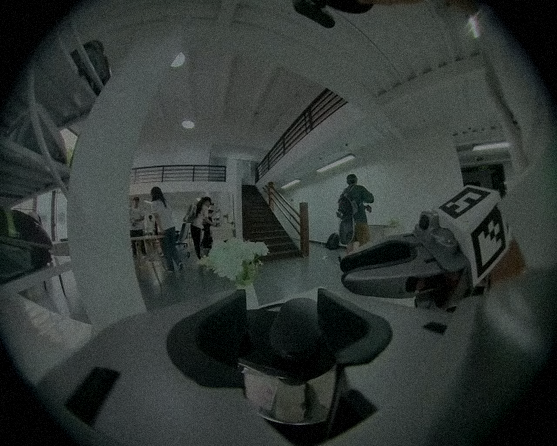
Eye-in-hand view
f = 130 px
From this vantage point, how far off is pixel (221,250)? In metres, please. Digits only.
0.32
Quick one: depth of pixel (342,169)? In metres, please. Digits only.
3.42
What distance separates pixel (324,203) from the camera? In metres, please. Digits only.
4.14
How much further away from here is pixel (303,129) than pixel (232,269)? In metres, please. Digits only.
2.78
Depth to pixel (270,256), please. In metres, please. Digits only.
2.85
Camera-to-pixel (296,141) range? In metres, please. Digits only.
3.25
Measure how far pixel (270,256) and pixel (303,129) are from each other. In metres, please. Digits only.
3.40
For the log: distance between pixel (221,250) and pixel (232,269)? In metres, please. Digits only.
0.06
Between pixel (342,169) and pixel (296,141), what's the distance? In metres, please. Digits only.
1.48
